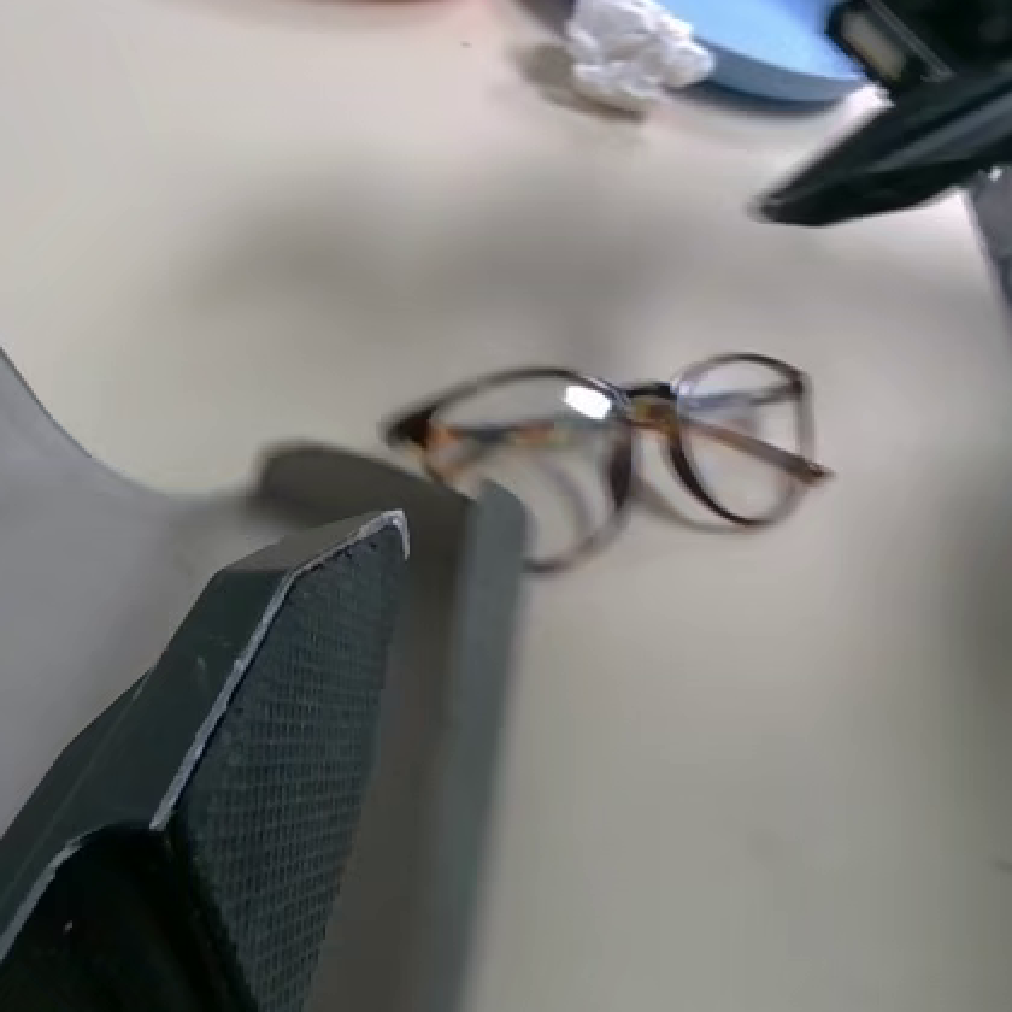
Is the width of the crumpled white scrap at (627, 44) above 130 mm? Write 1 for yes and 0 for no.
0
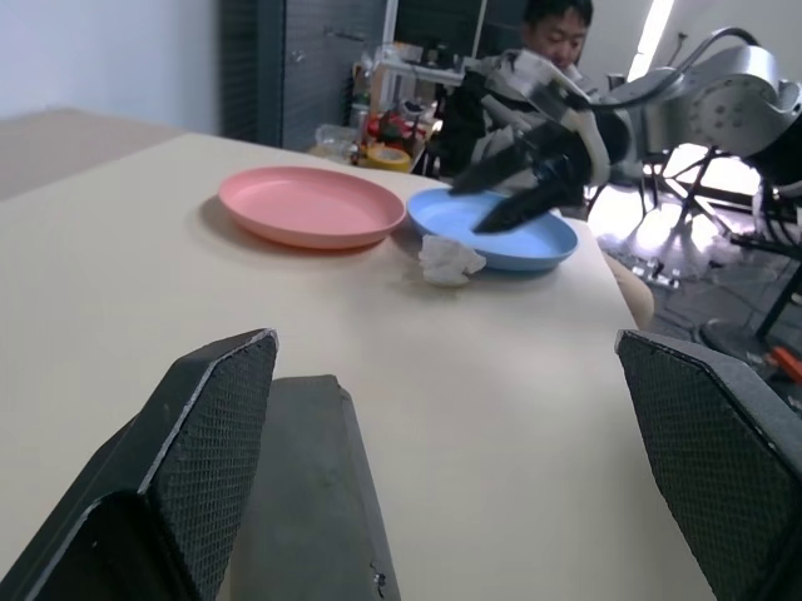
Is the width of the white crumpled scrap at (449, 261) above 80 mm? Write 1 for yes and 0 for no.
0
